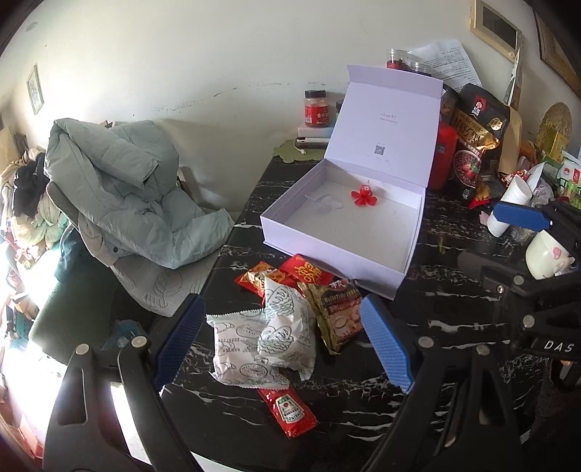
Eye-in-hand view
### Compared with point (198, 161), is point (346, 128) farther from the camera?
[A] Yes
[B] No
B

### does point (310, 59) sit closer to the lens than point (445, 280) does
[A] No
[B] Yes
A

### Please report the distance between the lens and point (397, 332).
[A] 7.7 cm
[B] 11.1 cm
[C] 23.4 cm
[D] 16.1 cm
A

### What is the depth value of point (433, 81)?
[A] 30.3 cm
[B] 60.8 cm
A

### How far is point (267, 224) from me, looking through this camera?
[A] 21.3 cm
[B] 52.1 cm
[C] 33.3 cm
C

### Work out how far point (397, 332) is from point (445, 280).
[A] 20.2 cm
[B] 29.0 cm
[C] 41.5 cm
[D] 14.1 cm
B

